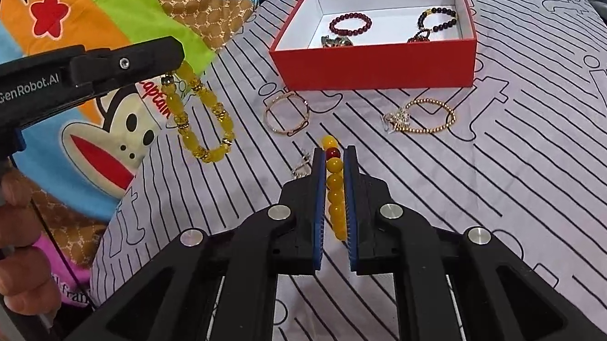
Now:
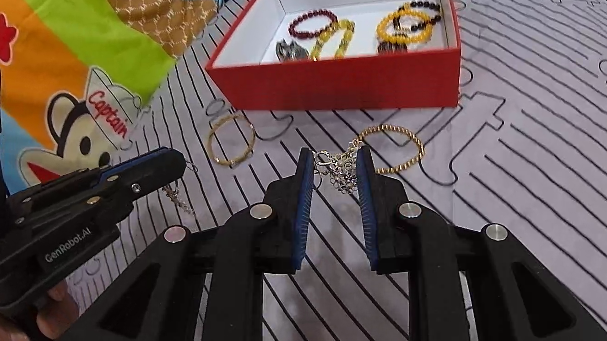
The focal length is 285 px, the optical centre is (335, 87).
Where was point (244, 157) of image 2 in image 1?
[300, 127]
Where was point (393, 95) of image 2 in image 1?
[425, 76]
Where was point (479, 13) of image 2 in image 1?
[487, 18]
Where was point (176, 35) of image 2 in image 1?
[213, 30]
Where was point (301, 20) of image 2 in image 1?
[339, 20]
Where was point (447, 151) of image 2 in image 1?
[467, 117]
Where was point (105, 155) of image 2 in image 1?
[150, 133]
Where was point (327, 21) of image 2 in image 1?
[363, 22]
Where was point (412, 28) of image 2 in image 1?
[434, 29]
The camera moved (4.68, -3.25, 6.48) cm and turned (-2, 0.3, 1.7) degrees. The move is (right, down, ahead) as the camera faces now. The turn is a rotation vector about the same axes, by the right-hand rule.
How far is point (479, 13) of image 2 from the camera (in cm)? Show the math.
Match in image 1: (487, 18)
Lens distortion: too large to triangulate
Estimated depth ≈ 29.7 cm
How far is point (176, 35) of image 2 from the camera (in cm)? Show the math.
Match in image 1: (213, 30)
Lens distortion: too large to triangulate
Estimated depth ≈ 49.4 cm
